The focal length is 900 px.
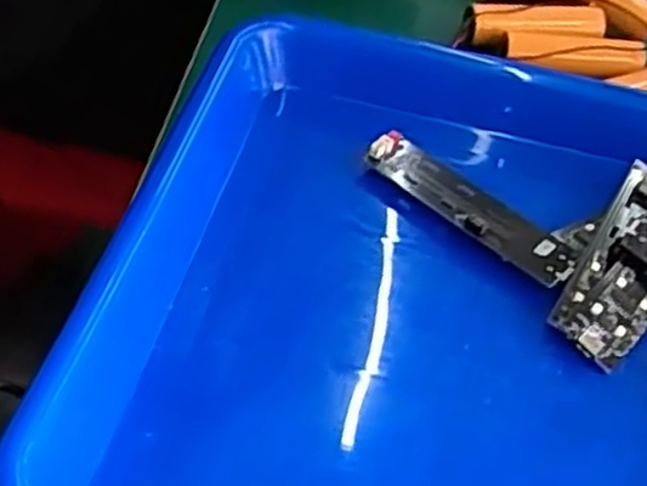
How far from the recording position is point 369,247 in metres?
0.34

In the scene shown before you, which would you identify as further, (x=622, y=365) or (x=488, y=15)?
(x=488, y=15)

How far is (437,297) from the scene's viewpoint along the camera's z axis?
1.063ft

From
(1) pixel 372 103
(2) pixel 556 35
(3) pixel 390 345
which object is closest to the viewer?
(3) pixel 390 345

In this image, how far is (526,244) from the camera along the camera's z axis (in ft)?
1.11

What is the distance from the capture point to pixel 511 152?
38.8 centimetres

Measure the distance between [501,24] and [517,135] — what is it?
0.310 ft

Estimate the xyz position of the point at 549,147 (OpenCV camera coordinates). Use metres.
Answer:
(0.096, -0.041, 0.383)

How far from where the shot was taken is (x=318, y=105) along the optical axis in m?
0.40

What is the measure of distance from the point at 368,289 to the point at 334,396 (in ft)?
0.15

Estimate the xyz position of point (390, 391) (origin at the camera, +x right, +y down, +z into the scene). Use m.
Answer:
(0.022, 0.049, 0.295)

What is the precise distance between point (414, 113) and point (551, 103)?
5.8cm

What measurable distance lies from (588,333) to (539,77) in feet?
0.40

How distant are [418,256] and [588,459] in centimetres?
9.6

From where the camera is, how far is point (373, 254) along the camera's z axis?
331 millimetres

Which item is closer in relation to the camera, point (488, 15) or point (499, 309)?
point (499, 309)

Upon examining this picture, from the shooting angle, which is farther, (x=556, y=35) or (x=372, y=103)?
(x=556, y=35)

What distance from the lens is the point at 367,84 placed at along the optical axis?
1.261 ft

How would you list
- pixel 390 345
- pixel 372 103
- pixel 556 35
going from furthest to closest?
pixel 556 35, pixel 372 103, pixel 390 345

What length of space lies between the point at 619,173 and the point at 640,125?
0.02 meters

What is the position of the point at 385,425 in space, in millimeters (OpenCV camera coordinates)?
(20, 58, 286)

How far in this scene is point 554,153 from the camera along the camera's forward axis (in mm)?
384

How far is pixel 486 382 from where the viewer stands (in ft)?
0.98
